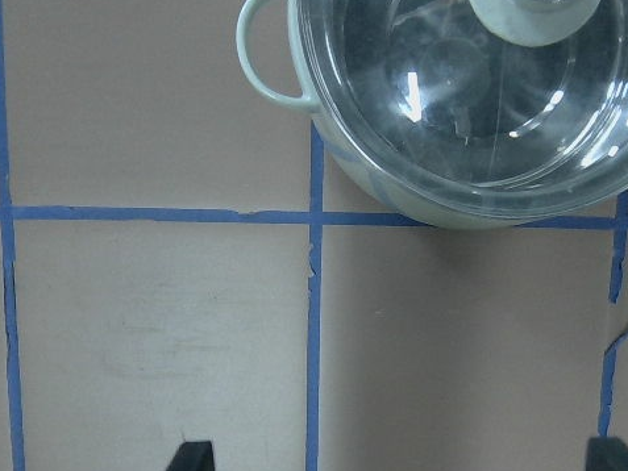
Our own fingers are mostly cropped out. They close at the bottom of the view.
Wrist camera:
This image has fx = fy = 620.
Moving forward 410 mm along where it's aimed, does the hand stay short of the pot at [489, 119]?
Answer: No.
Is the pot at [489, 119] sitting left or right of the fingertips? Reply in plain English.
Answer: Going by the photo, right.
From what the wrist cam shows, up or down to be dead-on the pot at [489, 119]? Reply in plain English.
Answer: Go up to aim at the pot at [489, 119].
